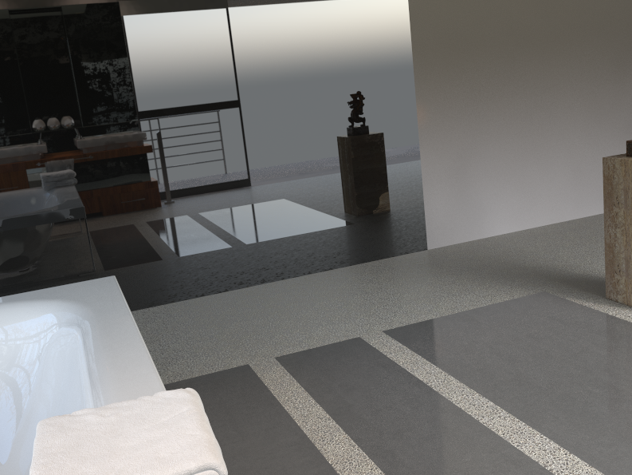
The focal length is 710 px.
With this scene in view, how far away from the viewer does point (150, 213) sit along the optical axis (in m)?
4.10

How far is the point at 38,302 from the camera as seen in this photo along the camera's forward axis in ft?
8.67

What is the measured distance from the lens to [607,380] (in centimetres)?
262

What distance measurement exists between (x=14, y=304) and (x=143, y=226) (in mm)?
1483

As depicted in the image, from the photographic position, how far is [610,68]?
5107 millimetres

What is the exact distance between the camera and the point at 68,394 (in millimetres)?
2257

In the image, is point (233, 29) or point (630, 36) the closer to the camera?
point (233, 29)

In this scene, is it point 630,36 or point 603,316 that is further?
point 630,36

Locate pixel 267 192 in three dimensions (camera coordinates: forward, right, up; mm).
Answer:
(4333, -298, 274)

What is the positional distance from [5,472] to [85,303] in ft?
2.01

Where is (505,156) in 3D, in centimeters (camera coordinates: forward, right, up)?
(490, 132, 56)

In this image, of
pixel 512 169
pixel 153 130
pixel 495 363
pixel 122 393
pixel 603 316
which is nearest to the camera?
pixel 122 393

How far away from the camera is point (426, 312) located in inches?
140

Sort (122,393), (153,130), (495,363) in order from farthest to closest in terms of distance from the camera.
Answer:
1. (153,130)
2. (495,363)
3. (122,393)

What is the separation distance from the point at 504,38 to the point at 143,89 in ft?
7.93

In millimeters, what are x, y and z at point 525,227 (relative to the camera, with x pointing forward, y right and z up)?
(5062, 1502, 74)

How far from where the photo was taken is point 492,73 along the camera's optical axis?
4.76 m

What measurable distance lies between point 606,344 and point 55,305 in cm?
220

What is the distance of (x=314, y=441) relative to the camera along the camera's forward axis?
7.91 feet

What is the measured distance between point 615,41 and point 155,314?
3.73 metres

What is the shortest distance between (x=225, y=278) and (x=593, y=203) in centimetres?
282

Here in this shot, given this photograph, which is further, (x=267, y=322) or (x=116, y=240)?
(x=116, y=240)

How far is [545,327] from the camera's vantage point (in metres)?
3.19
